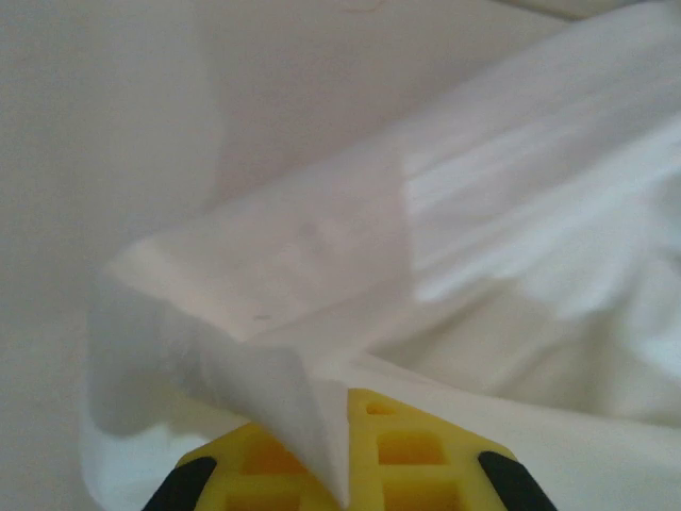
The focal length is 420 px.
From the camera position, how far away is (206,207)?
0.265m

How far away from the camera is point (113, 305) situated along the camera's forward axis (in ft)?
0.728

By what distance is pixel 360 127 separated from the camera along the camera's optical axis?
0.344 meters

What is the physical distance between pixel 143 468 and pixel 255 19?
32.2cm

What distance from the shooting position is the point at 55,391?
0.663 ft

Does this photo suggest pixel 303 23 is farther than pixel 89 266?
Yes

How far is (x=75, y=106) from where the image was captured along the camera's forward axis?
0.817 ft

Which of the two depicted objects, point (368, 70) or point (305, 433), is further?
point (368, 70)

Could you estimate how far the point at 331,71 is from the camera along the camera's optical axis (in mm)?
351

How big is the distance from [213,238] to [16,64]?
15.1 centimetres

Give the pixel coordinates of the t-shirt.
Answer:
(500, 244)

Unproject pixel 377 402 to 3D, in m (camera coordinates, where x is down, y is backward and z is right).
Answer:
(0.029, -0.082, 0.007)

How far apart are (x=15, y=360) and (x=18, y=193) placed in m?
0.088

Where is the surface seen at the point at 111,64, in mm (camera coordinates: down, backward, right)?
(-123, -268, -149)

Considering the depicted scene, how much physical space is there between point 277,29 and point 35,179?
215 millimetres

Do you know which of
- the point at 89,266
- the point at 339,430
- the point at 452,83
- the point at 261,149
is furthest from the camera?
the point at 452,83

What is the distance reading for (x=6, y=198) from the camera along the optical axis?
0.219 m

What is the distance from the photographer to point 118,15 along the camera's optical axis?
281 millimetres
